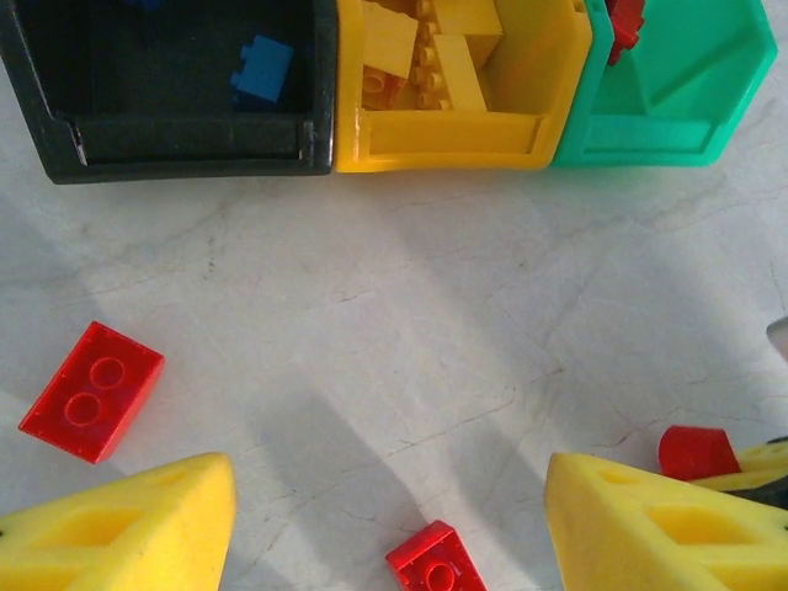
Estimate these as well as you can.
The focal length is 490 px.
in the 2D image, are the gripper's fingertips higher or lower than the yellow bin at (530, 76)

lower

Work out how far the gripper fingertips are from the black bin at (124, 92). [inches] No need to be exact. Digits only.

10

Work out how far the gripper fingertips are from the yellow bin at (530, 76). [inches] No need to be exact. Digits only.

9

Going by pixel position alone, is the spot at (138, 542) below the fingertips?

yes

